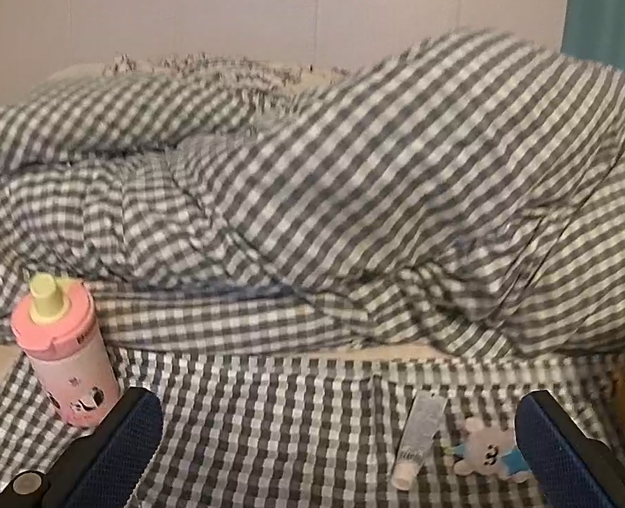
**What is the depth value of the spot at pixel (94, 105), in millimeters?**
approximately 430 millimeters

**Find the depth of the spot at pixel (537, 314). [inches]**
approximately 16.0 inches

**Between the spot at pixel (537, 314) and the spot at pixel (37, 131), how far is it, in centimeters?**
approximately 57.6 centimeters

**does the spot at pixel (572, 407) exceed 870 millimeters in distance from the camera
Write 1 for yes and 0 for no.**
0

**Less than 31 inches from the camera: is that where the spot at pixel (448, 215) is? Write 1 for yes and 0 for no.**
1

